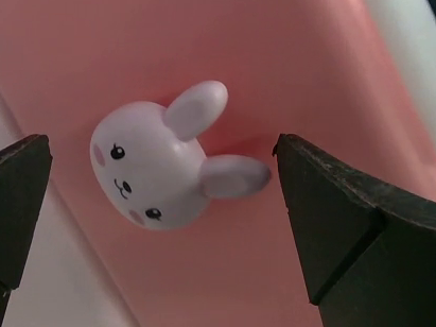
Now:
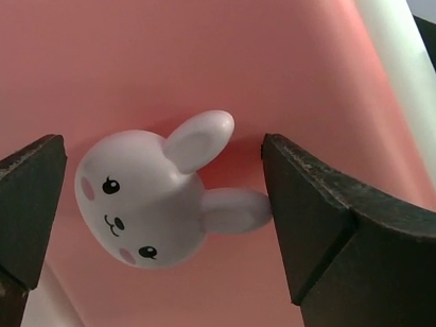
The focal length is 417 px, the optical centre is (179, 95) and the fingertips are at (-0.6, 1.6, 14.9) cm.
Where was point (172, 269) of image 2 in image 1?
[178, 229]
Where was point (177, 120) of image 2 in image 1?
[179, 91]
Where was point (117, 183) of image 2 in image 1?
[122, 149]
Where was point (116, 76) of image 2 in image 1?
[125, 57]
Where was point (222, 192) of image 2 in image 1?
[222, 158]
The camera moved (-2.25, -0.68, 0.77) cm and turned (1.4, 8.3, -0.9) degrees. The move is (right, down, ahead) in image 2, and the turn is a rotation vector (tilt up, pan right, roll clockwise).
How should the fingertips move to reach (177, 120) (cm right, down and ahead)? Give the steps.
In image 1: (179, 91)
Lens distortion: small
Corrected for the turn = (179, 91) rotated by (-1.4, -8.3, 0.9) degrees = (118, 101)
Shift in x = 118 - 177 = -59 px
Pixels from centre = 118 - 179 = -61 px
Depth = (focal length * move right - pixels from centre * move ahead) / shift = (417 * (-2.25) - (-61) * 0.77) / (-59) = (-938.25 - (-46.97)) / (-59) = -891.28 / (-59) = 15.1 cm
Right of the camera = (x - centre x) * depth / focal length = (177 - 179) * 15.1 / 417 = -0.1 cm
Down from the camera = (y - centre y) * depth / focal length = (120 - 95) * 15.1 / 417 = 0.9 cm
Offset = (right, down, depth) - fingertips = (-0.1, 0.9, 15.1) - (-0.6, 1.6, 14.9) = (0.5, -0.7, 0.2) cm
If I closed now, would that point be between the fingertips? maybe
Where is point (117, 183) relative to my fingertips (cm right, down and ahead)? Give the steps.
In image 1: (122, 149)
Lens distortion: small
Corrected for the turn = (122, 149) rotated by (-1.4, -8.3, 0.9) degrees = (57, 160)
Shift in x = 57 - 117 = -60 px
Pixels from centre = 57 - 179 = -122 px
Depth = (focal length * move right - pixels from centre * move ahead) / shift = (417 * (-2.25) - (-122) * 0.77) / (-60) = (-938.25 - (-93.94)) / (-60) = -844.31 / (-60) = 14.1 cm
Right of the camera = (x - centre x) * depth / focal length = (117 - 179) * 14.1 / 417 = -2.1 cm
Down from the camera = (y - centre y) * depth / focal length = (183 - 95) * 14.1 / 417 = 3.0 cm
Offset = (right, down, depth) - fingertips = (-2.1, 3.0, 14.1) - (-0.6, 1.6, 14.9) = (-1.5, 1.4, -0.8) cm
If I closed now, would that point be between the fingertips? yes
